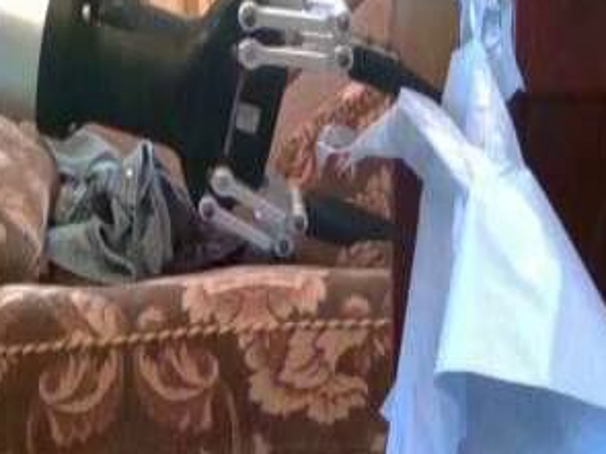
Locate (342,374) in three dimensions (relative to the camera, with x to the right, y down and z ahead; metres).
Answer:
(0.060, 0.172, 1.025)

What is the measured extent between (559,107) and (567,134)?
0.034 feet

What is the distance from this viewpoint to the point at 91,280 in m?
1.486

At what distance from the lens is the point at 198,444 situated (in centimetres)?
101.5

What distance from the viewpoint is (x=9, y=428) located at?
1021mm

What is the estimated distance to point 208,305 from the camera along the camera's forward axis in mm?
1070

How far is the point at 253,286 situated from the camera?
1111mm

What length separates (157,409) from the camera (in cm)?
102.0

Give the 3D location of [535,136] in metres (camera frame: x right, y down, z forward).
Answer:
(0.110, -0.032, 0.319)

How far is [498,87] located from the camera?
31.7 cm

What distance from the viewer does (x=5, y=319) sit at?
106.6 cm
